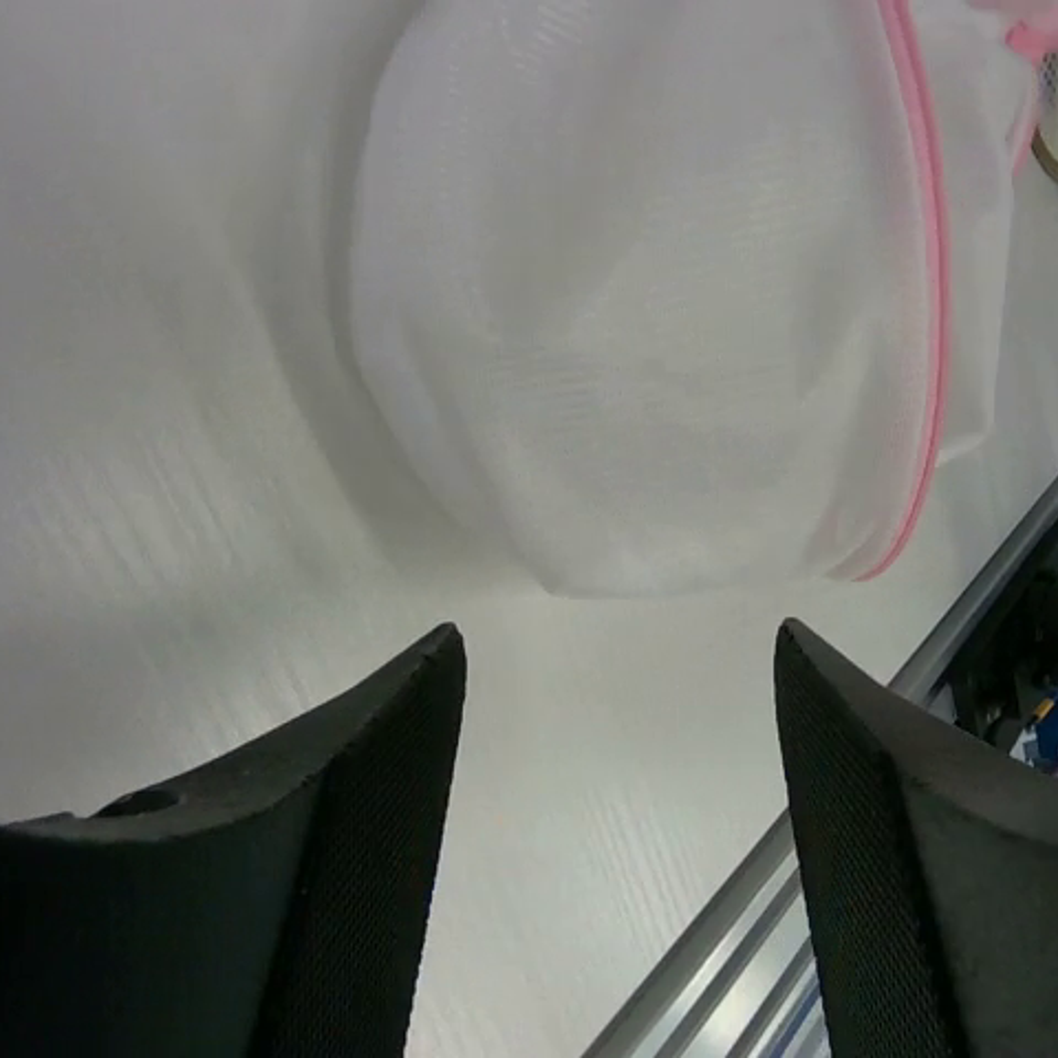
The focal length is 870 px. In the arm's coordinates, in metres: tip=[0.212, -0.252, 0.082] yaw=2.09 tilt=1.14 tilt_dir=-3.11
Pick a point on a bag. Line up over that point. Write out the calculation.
Bag: at (684, 247)
Where the gripper would land: (383, 625)
Gap right in the image: about 0.024 m
Gap up in the image: about 0.076 m
Image right, in the arm's axes = (cos(yaw), sin(yaw)) = (cos(2.09), sin(2.09)) = (-0.496, 0.868)
Image up, in the arm's axes = (-sin(yaw), cos(yaw)) = (-0.868, -0.496)
Move = gap right * image right + gap up * image up = 0.024 * (-0.496, 0.868) + 0.076 * (-0.868, -0.496) = (-0.078, -0.017) m
New position = tip + move = (0.212, -0.252) + (-0.078, -0.017) = (0.134, -0.269) m
Length of the move = sqrt((-0.078)^2 + (-0.017)^2) = 0.080 m
Lined up to begin with (within 0.02 m)? 0.080 >= 0.02, so no
